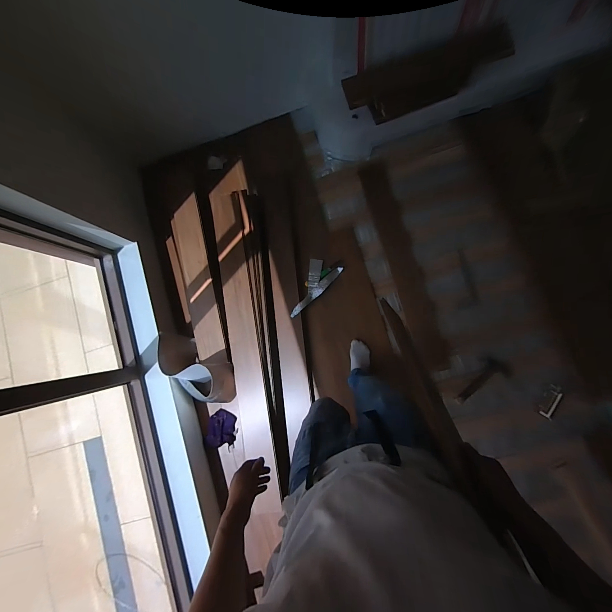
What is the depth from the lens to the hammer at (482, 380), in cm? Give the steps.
Edges: (456, 398), (510, 368)
Physical span across the line of sight ~ 29.2 cm
Apparent span = sqrt((510 - 456)**2 + (398 - 368)**2) = 62 px
Focal length ~ 280 px
Depth = focal length * physical span / apparent span = 280 * 29.2 / 62 = 131.9 cm
